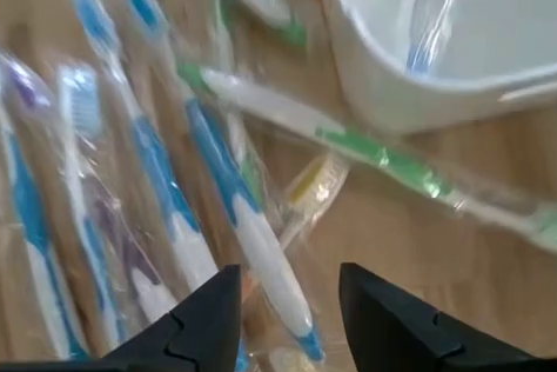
Q: A curtain drawn across the picture starting from the left side would cover which first, the blue-and-white toothbrush near (190,248) or the whitish-blue toothbrush near (49,286)?
A: the whitish-blue toothbrush
Q: Would the centre of the photo get closer to the whitish-blue toothbrush near (49,286) if the whitish-blue toothbrush near (49,286) were nudged slightly leftward?
A: no
Q: Which vertical edge of the picture, right or left, is furthest from the blue-and-white toothbrush near (190,248)?
A: right
